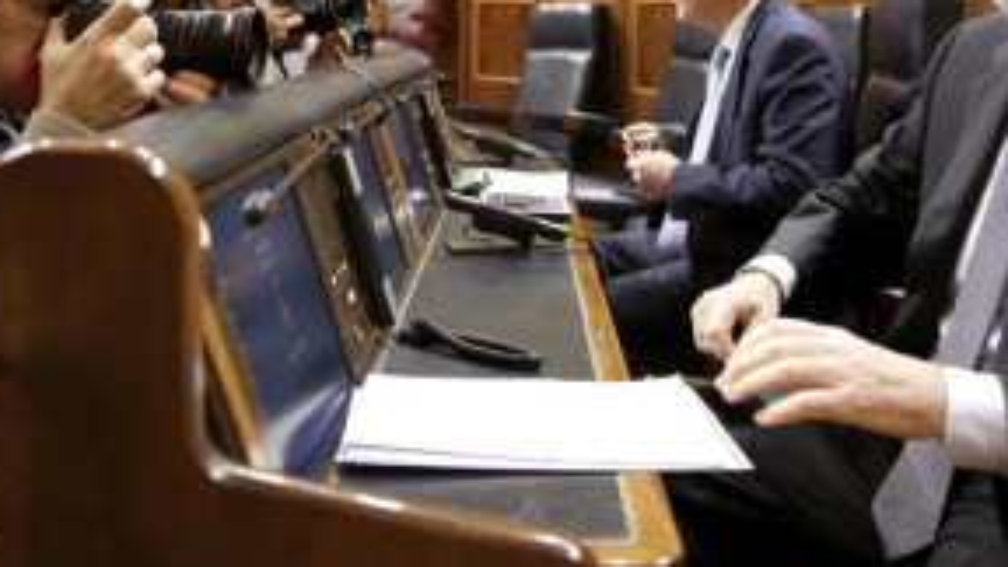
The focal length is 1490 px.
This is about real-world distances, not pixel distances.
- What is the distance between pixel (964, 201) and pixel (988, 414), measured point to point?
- ~31.9 cm
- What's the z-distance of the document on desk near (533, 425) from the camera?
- ~109.0 cm
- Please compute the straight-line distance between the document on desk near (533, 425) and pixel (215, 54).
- ~39.7 cm
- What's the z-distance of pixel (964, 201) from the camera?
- ~137.1 cm
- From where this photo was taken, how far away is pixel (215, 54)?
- ~120.0 cm
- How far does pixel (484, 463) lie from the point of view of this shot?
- ~101.7 cm
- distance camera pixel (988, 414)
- ~108.9 cm
